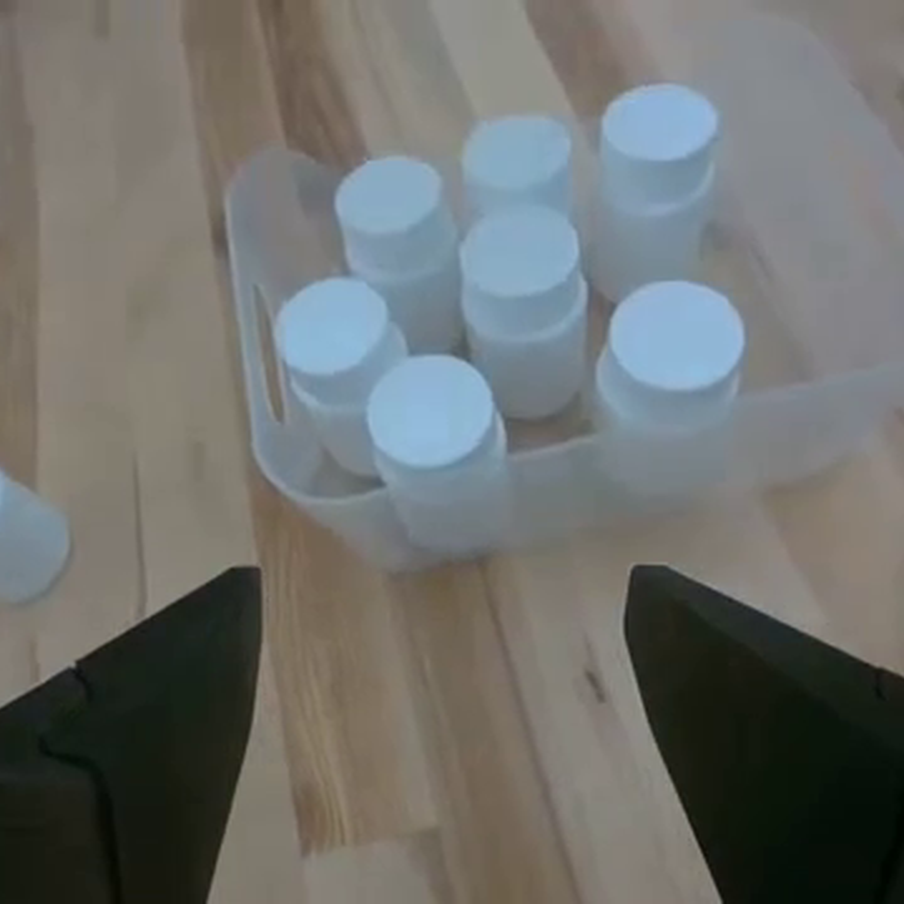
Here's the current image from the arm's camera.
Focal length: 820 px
Am I, at my fingertips, closer than 30cm to the bottle cap located at [430, 405]? True or false?
True.
